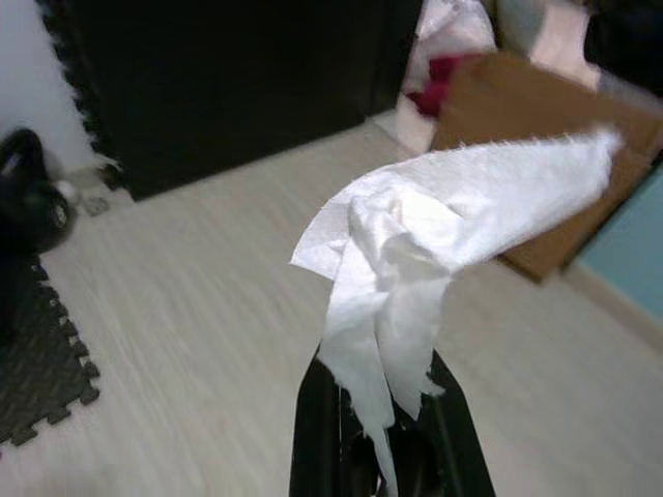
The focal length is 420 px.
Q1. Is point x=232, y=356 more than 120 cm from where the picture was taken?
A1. nope

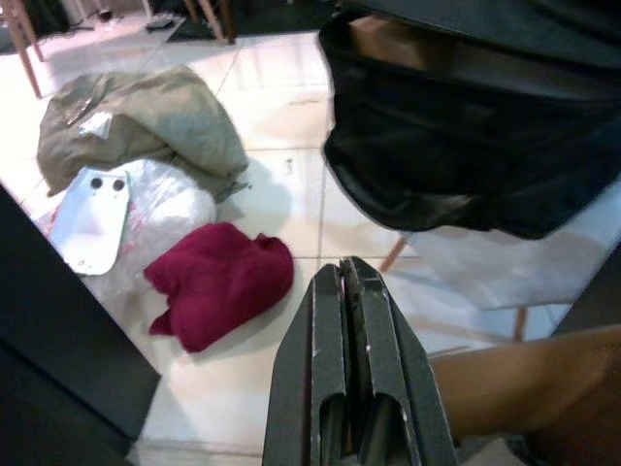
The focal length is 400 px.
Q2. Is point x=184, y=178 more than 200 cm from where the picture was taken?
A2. nope

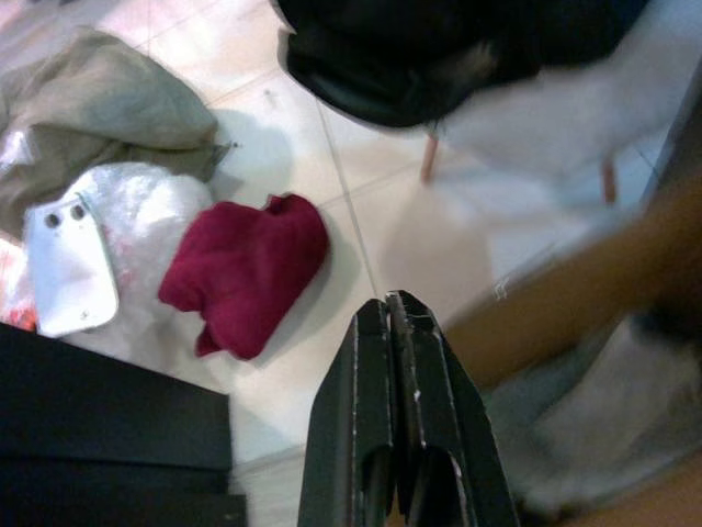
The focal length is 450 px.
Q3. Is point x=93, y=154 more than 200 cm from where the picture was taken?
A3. nope

